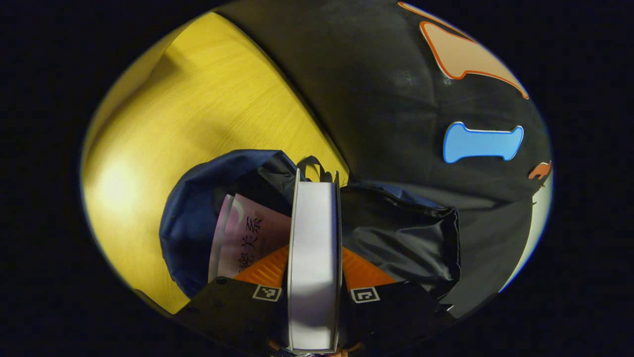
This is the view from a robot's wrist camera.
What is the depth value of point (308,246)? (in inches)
4.2
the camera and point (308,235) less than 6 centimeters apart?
No.
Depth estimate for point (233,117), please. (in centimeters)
23.6
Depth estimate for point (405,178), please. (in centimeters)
43.6
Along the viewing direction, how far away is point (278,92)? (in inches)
12.3
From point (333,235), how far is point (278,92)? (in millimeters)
365
